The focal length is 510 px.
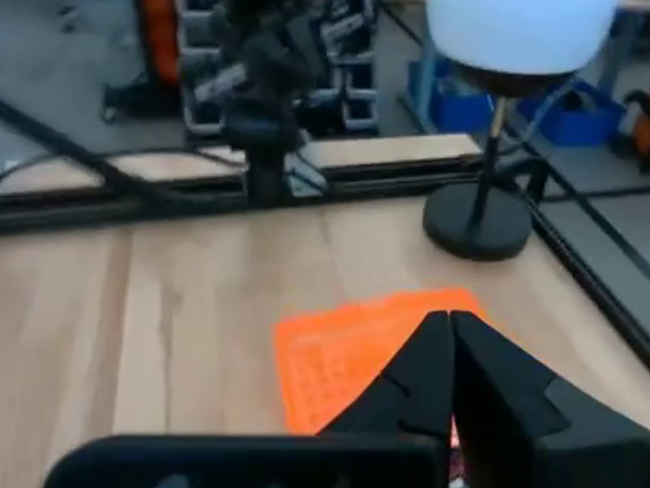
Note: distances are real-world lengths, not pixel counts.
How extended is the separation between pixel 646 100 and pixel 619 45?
0.701 meters

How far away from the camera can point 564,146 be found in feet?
7.894

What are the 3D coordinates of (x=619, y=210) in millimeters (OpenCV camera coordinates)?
(1261, -142, 2021)

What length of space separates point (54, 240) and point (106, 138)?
67.36 inches

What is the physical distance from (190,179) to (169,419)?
35.2 cm

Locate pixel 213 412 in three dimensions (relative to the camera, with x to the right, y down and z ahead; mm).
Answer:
(-98, 152, 477)

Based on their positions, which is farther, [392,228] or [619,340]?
[392,228]

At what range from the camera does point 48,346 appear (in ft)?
1.765

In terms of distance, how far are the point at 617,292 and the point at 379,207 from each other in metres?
0.332

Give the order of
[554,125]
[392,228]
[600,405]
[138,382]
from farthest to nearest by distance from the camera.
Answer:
[554,125], [392,228], [138,382], [600,405]

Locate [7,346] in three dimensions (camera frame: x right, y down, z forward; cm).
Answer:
(-30.4, 9.9, 53.9)

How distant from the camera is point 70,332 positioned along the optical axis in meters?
0.552

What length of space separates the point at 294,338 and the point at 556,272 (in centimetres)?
34.4

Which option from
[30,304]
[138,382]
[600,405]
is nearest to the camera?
[600,405]

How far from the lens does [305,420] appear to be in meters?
0.455

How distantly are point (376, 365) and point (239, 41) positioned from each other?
32.7 centimetres

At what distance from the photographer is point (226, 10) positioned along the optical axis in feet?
1.570

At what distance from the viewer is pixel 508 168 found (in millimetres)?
739

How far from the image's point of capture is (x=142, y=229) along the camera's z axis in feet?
2.234

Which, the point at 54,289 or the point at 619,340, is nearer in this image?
the point at 619,340

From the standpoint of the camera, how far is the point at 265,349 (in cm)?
53.1

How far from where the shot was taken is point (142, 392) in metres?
0.496

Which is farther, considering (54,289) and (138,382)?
(54,289)
